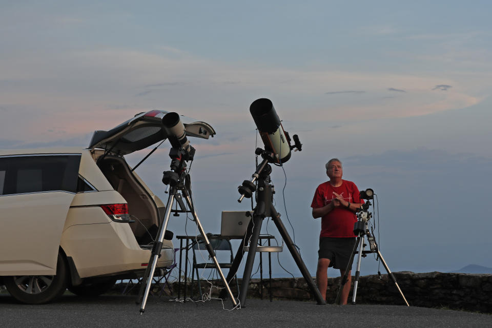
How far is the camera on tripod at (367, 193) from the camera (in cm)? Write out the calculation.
Edge pixels: (359, 194), (374, 194)
Physical size ≈ 20.9 cm
Apparent size = 374 - 359 = 15 px
Focal length ≈ 630 px
Distance from the camera = focal length × physical size / apparent size = 630 × 20.9 / 15 = 877.8 cm
